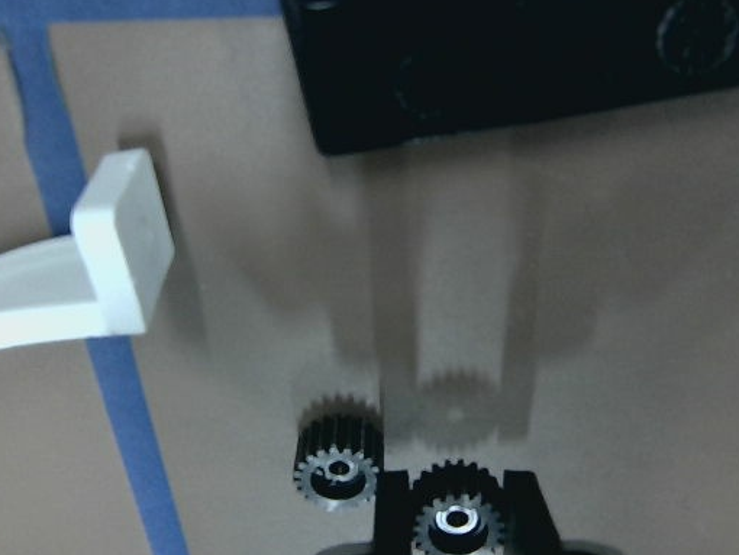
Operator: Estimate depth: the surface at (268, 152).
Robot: 13.2 cm.
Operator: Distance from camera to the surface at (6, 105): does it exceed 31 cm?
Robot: No.
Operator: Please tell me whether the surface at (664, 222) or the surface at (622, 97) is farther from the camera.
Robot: The surface at (664, 222).
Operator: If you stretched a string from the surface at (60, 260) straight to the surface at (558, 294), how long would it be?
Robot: 10.4 cm.
